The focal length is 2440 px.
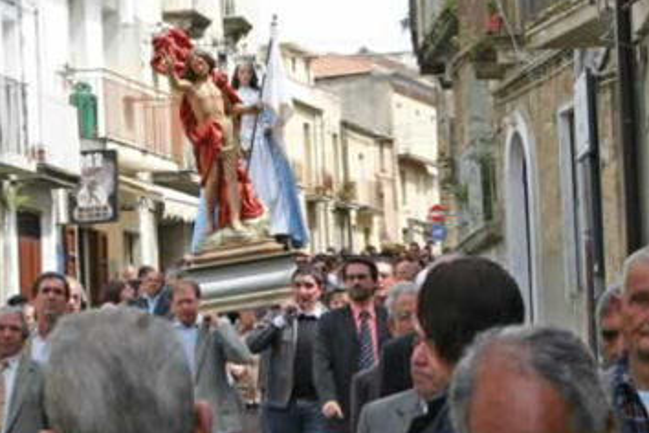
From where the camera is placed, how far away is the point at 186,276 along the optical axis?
62.5ft

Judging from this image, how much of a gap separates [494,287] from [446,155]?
36.9 m

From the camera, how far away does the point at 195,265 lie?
1940 cm

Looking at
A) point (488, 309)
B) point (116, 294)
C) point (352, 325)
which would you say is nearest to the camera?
point (488, 309)

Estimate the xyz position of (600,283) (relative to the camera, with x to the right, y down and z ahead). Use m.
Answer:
(2.33, 0.56, 20.71)

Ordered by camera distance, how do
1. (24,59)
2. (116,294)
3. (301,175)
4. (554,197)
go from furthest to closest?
1. (301,175)
2. (24,59)
3. (554,197)
4. (116,294)

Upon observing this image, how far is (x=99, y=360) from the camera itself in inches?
138

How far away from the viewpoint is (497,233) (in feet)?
101

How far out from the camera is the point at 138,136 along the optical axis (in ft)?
142

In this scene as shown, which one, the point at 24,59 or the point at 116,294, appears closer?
the point at 116,294

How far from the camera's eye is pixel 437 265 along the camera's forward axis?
238 inches

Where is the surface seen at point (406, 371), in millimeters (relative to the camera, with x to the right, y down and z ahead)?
(342, 651, 10300)

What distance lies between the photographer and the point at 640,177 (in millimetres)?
17859

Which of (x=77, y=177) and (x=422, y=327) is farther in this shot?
(x=77, y=177)

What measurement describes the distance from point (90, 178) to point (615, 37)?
22.4m

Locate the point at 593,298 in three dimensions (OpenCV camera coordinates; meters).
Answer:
(2.27, 0.69, 20.78)

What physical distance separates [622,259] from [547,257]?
5.90 meters

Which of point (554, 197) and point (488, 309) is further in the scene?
point (554, 197)

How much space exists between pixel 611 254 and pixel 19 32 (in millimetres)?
18003

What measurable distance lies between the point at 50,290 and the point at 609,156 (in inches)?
353

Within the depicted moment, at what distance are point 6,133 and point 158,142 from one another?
8.86 metres

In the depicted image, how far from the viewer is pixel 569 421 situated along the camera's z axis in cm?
403

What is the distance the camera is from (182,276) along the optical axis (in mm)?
18941
